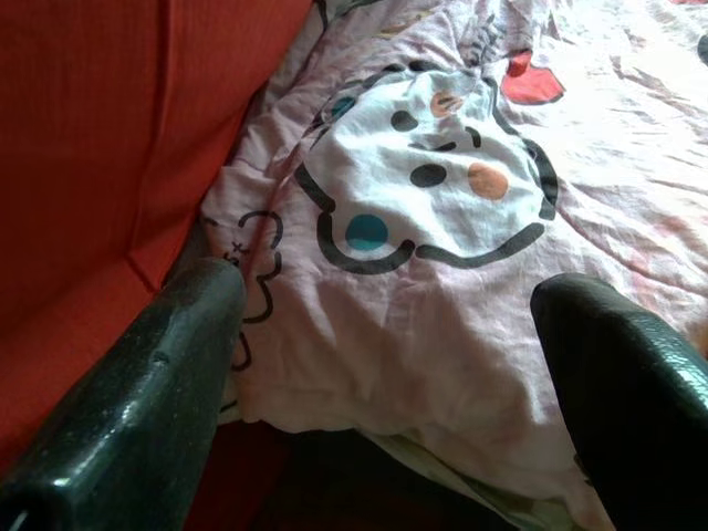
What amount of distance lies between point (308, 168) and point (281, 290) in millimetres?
85

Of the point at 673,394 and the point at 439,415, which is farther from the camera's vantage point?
the point at 439,415

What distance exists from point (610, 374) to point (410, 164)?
0.24 m

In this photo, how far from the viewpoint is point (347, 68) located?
384mm

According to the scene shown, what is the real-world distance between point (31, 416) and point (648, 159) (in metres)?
0.40

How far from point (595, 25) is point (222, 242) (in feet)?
1.28

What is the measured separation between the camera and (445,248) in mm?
264

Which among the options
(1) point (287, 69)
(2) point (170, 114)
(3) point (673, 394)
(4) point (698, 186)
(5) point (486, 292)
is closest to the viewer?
(3) point (673, 394)

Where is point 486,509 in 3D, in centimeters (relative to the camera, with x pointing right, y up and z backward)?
(11.7, -22.1, -39.9)

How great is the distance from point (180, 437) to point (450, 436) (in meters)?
0.23

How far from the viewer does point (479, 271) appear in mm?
258

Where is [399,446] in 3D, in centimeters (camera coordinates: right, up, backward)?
(3.7, -15.2, -37.1)

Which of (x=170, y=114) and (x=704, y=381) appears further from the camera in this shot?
(x=170, y=114)

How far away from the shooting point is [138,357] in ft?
0.20

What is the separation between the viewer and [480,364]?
0.24m

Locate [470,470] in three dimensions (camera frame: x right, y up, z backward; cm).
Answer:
(7.3, -13.0, -28.0)

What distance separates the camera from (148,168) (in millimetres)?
229

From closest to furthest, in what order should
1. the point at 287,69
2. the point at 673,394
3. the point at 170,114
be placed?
the point at 673,394 → the point at 170,114 → the point at 287,69

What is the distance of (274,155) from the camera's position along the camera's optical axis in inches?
13.80

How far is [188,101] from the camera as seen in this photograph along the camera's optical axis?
0.779 ft

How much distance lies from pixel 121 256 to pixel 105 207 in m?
0.05

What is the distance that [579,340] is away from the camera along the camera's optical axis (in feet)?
0.27

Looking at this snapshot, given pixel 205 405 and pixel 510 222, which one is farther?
pixel 510 222
